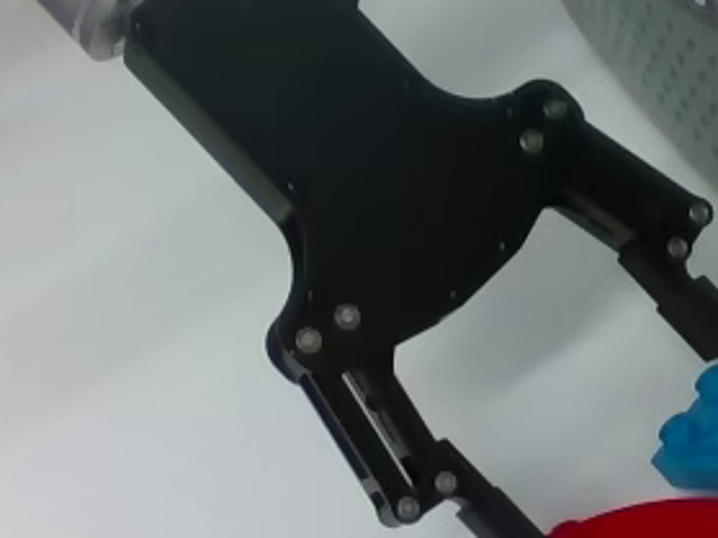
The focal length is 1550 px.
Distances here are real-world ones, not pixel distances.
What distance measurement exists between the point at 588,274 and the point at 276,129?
15.1cm

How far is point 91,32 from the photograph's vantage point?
0.310 metres

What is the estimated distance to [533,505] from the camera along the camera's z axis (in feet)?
1.266

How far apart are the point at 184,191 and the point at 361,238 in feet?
0.809

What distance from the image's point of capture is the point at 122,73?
0.624 m

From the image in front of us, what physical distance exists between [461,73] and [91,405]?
162mm

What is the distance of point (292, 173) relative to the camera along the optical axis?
30.7 cm

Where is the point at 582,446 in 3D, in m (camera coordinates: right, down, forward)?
(0.056, 0.045, 0.391)

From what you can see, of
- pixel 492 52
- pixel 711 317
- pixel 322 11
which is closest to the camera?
pixel 322 11

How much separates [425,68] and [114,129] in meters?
0.134

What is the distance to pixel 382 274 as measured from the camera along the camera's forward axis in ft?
1.023

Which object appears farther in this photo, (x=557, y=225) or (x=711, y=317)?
(x=557, y=225)

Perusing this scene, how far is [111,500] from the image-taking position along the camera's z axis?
458mm

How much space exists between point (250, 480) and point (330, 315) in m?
0.137

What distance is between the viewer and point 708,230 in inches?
16.54

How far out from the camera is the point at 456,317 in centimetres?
44.3

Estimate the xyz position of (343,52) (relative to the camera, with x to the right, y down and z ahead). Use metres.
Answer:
(-0.003, -0.043, 0.306)

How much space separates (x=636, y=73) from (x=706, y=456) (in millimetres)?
117

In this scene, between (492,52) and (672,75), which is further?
(492,52)

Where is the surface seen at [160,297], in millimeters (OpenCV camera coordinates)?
(-65, 9, 514)

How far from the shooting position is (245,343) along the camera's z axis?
1.567 feet

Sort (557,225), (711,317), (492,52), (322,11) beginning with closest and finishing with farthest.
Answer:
(322,11)
(711,317)
(557,225)
(492,52)
